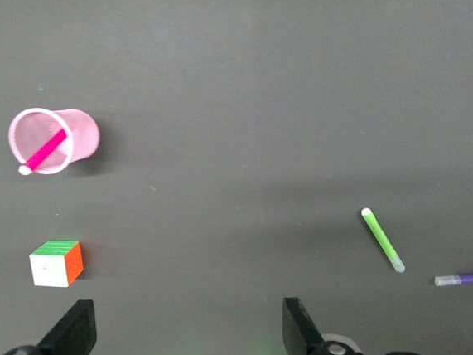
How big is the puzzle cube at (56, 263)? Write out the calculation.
True size ≈ 8.1 cm
Opposite edges: (56, 240), (56, 286)
Size in the image = 286 − 240 = 46 px
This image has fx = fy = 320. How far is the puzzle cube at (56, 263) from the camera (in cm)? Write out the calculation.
Distance from the camera = focal length × true size ÷ size in the image = 320 × 8.1 ÷ 46 = 56.3 cm
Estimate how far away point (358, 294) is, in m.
0.57
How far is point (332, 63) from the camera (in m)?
0.47
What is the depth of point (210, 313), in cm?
60.9
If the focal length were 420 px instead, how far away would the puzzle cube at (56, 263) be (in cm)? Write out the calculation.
Distance from the camera = focal length × true size ÷ size in the image = 420 × 8.1 ÷ 46 = 74.0 cm
